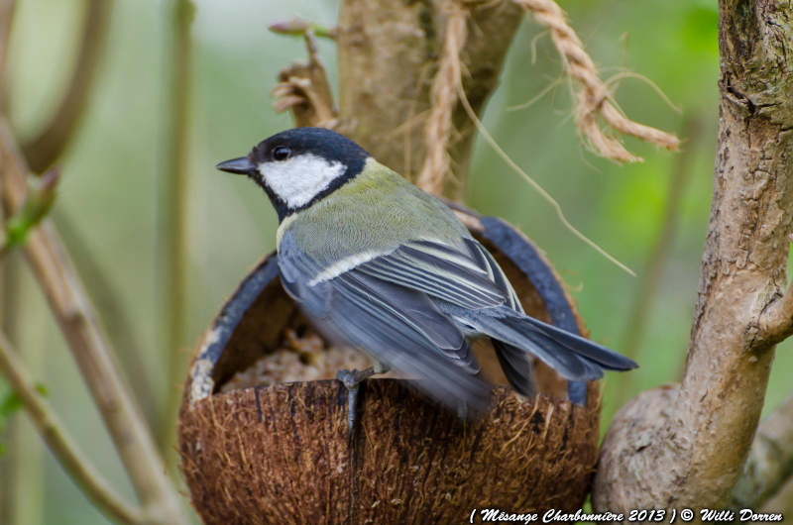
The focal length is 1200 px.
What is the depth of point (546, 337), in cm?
30.3
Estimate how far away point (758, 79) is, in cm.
27.6
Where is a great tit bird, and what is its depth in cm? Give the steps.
Pixel: (401, 273)
Opposite edges: (241, 157), (586, 380)
Apparent size = √((586 - 241)² + (380 - 157)²) = 411 px
Real size ≈ 11.5 cm
Distance = focal length · real size / apparent size = 1200 · 11.5 / 411 = 33.6 cm
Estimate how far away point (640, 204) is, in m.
0.489
